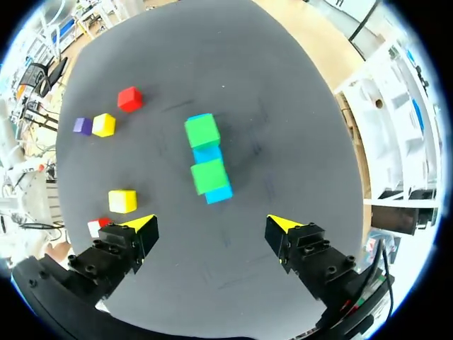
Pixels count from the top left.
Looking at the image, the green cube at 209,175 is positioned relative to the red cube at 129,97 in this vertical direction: down.
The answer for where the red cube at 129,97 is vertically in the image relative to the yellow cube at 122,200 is up.
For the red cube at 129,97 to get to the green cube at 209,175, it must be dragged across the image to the right.
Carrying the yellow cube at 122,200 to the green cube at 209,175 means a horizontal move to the right in the frame.
